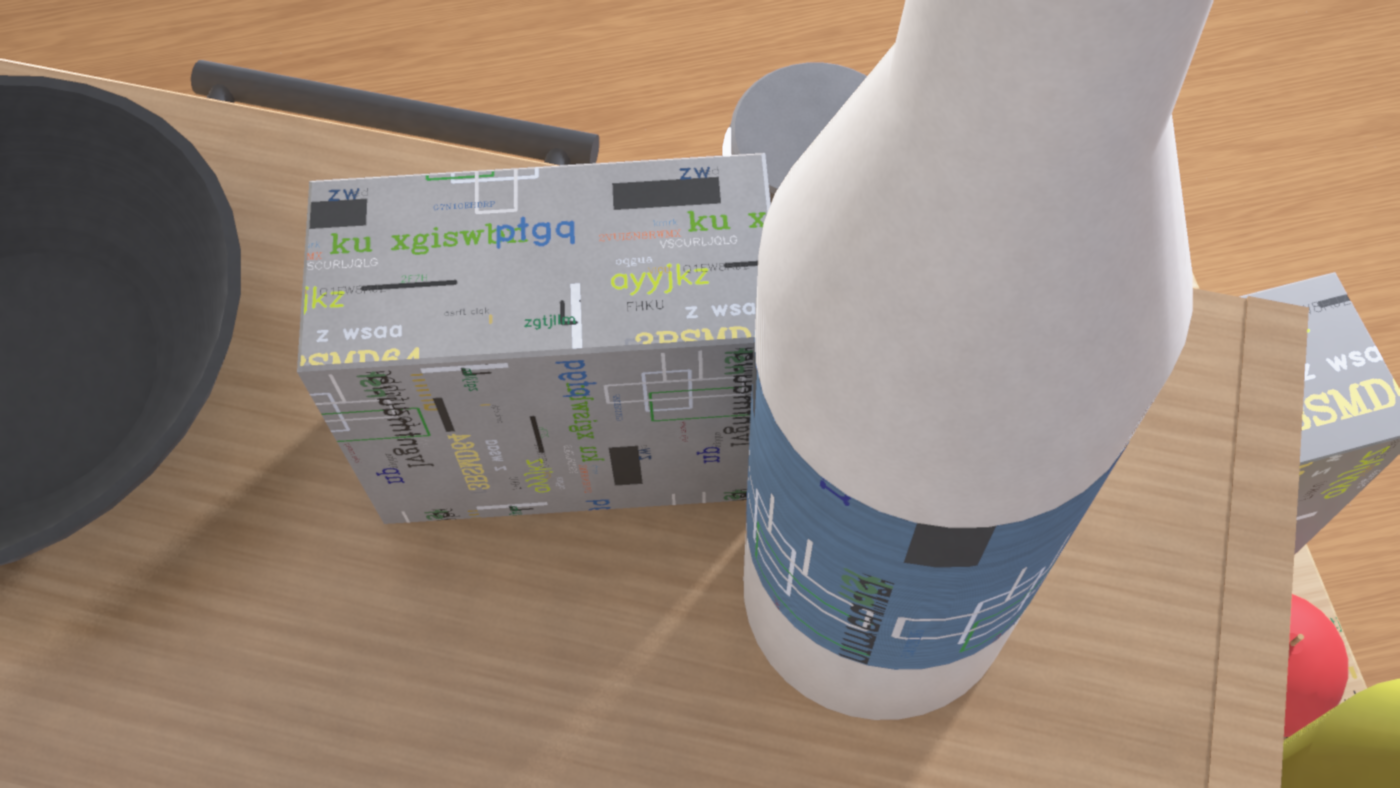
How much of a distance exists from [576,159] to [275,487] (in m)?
0.15

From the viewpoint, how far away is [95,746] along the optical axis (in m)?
0.31

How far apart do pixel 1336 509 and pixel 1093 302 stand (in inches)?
19.11

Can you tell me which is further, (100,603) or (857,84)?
(857,84)

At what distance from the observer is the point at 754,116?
67.3cm

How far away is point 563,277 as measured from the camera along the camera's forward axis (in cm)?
27.1

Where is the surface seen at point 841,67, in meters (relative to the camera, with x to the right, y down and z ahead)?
(0.067, -0.155, 0.685)

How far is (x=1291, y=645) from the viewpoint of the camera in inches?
25.06

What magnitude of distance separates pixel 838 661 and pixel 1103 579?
0.257ft

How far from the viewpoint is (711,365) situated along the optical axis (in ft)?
0.89

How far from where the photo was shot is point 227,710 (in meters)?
0.31

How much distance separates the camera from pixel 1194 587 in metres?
0.32

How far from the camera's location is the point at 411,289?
27.0 cm

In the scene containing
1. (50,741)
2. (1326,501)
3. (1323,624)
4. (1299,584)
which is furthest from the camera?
(1299,584)

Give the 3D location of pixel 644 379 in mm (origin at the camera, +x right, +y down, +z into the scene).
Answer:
(-11, -3, 275)

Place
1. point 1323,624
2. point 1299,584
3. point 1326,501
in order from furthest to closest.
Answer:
point 1299,584
point 1323,624
point 1326,501

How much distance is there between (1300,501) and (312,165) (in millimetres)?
405

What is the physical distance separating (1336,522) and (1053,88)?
172.0cm

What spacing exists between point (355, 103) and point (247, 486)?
155mm

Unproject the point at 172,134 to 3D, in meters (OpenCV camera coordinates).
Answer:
(-0.123, -0.061, 0.337)

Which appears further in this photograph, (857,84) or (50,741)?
(857,84)

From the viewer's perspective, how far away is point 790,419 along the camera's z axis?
8.21 inches
